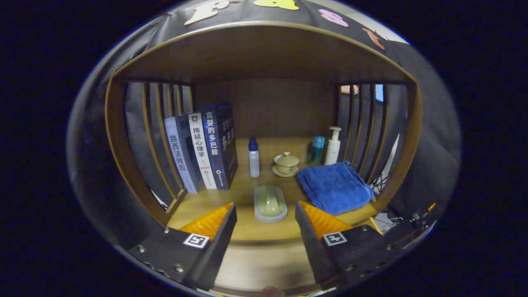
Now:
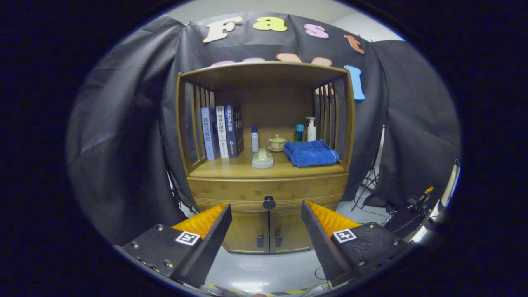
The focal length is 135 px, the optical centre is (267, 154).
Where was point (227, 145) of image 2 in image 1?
[214, 175]
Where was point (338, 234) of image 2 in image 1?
on the gripper
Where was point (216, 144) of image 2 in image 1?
[196, 173]
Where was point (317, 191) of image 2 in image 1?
hidden
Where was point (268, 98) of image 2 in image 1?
[273, 95]
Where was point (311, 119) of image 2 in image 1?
[335, 129]
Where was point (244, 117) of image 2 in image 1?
[237, 123]
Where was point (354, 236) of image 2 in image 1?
on the gripper
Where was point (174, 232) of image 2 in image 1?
on the gripper
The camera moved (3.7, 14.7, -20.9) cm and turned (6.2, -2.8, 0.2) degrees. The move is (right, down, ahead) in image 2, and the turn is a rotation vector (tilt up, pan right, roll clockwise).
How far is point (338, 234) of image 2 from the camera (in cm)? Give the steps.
Same point in image 1: it moves with the camera, so can't triangulate
Depth by eye: about 6.5 cm
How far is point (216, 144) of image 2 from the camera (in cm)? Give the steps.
Same point in image 1: (196, 173)
Lens distortion: too large to triangulate
Depth by eye: about 56.6 cm
